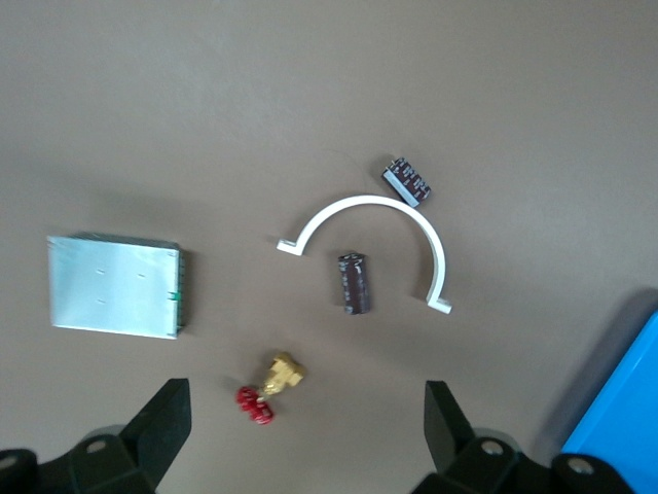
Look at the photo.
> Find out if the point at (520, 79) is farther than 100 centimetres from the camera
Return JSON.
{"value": false}
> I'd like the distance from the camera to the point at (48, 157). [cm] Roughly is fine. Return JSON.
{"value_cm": 42}
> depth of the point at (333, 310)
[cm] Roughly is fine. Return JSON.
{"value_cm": 46}
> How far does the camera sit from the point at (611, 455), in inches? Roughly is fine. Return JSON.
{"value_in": 19}
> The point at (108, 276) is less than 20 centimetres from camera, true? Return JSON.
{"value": false}
